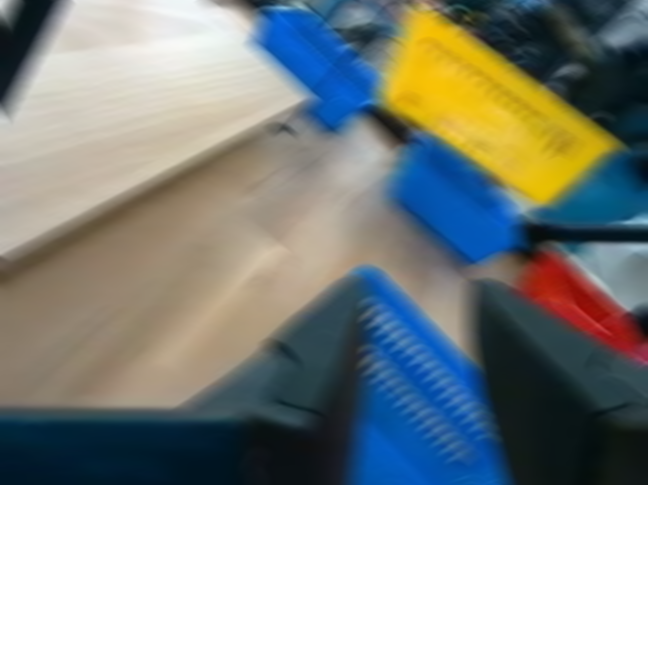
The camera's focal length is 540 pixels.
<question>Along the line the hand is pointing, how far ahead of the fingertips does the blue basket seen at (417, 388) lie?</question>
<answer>7.8 in</answer>
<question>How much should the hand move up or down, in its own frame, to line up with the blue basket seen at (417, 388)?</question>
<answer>Down 6.9 in</answer>
